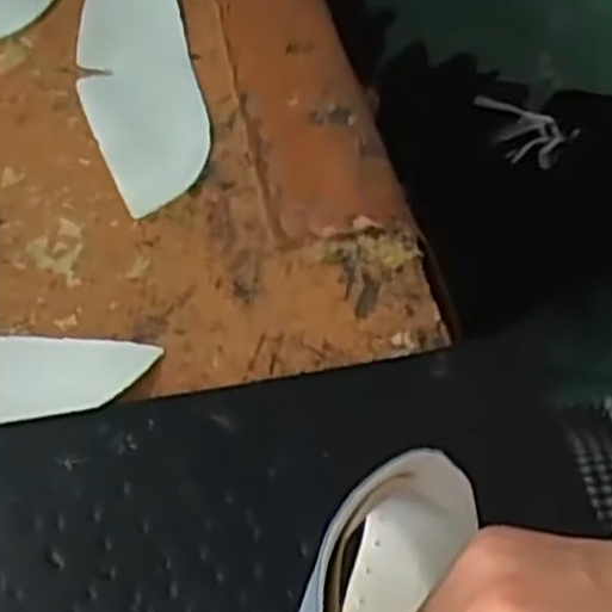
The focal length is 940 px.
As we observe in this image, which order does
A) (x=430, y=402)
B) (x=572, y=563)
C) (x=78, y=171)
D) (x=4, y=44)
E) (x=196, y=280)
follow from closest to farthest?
(x=572, y=563), (x=430, y=402), (x=196, y=280), (x=78, y=171), (x=4, y=44)

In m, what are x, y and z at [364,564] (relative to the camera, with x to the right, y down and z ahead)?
(0.018, 0.079, 0.286)

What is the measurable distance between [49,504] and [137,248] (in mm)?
136

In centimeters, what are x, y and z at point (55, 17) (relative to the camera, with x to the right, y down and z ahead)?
(-13.6, -15.7, 50.8)

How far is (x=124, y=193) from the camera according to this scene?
0.42 meters

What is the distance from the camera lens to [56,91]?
46.9 centimetres

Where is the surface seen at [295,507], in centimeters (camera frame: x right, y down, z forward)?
(-0.3, 6.5, 30.1)

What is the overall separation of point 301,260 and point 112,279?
79mm

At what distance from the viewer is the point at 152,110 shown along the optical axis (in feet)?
1.50

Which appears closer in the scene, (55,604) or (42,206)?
(55,604)

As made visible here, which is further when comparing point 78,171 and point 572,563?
point 78,171

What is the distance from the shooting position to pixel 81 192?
0.42 metres

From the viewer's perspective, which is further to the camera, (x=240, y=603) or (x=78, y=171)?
(x=78, y=171)

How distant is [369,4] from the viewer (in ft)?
5.40

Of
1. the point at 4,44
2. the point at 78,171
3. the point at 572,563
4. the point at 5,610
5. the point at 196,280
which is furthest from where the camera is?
the point at 4,44

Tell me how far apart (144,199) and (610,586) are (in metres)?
0.27

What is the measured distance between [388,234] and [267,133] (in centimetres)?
8.4

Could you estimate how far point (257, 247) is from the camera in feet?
1.31

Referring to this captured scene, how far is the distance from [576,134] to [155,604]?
1.15 metres

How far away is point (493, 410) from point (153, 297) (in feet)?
0.47

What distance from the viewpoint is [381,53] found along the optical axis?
1.69 m

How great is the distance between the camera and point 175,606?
0.912 feet

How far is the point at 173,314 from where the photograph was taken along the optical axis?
0.38 metres
